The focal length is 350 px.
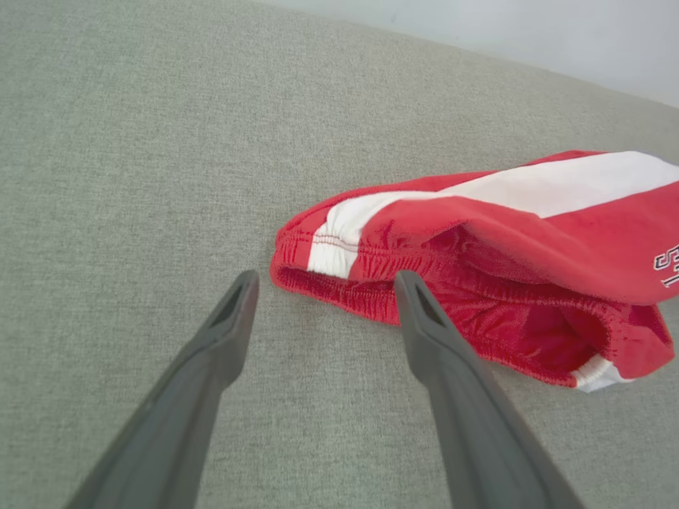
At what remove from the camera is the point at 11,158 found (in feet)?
0.51

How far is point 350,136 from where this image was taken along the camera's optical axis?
220 millimetres

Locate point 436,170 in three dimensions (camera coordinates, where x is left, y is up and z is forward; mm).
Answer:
(-63, 55, 229)

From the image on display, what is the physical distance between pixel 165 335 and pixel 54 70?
0.17 m

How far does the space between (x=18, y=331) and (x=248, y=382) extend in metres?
0.10

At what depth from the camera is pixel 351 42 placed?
0.893 ft

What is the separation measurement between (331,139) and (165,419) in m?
0.19

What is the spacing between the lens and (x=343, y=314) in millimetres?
173

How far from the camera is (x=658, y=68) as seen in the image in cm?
53.6

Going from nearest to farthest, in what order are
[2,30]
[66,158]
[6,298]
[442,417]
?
[442,417], [6,298], [66,158], [2,30]

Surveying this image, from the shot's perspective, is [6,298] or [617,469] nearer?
[6,298]

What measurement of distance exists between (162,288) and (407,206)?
113 mm

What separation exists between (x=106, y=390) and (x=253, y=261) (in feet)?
0.27

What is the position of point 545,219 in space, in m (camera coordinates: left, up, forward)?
(-0.109, 0.019, 0.187)

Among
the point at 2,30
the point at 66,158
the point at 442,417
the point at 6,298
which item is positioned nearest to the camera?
the point at 442,417

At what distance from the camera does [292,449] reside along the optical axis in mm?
149

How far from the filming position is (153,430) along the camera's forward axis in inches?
2.29

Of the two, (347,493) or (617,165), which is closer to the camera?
(347,493)

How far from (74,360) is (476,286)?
18.5cm

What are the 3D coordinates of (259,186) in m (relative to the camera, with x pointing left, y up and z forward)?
(0.044, 0.037, 0.187)

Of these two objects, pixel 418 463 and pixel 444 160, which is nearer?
pixel 418 463

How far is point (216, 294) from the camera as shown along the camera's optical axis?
159 millimetres

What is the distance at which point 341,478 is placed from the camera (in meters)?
0.15
